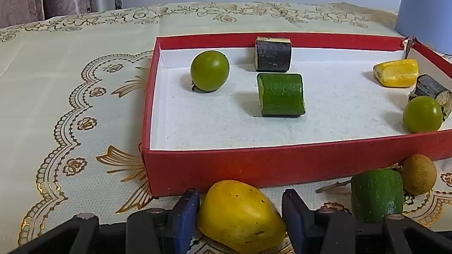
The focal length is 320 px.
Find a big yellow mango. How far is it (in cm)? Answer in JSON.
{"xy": [240, 217], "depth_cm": 13.3}
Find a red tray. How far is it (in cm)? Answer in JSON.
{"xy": [285, 164], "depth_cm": 17.3}
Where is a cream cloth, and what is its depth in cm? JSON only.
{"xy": [11, 100], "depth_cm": 25.2}
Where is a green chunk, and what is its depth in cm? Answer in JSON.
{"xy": [377, 195], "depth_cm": 15.5}
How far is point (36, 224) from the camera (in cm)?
14.8
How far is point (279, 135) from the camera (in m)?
0.231
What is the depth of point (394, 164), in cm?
19.4
